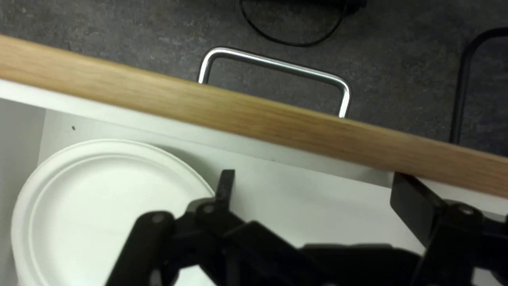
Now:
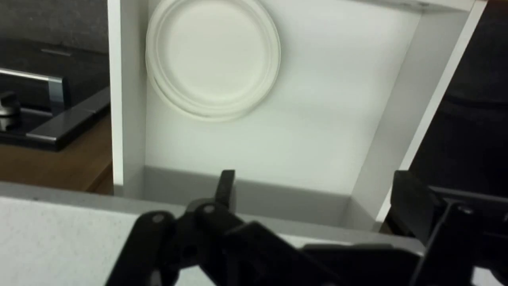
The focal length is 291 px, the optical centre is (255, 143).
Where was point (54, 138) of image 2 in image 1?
out of view
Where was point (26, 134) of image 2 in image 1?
out of view
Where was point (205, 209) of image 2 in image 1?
on the gripper
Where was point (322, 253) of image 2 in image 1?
on the gripper
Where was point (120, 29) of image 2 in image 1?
out of view
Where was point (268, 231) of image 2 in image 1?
on the gripper
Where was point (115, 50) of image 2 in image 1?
out of view
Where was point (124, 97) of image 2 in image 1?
out of view
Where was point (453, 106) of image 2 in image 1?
hidden
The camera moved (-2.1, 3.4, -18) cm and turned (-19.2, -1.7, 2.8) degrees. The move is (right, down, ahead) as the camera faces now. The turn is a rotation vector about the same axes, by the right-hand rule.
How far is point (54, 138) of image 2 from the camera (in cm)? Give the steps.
Match in image 1: out of view, so can't triangulate
Depth ≈ 47.0 cm
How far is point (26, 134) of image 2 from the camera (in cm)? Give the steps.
Match in image 1: out of view, so can't triangulate
Depth ≈ 47.0 cm
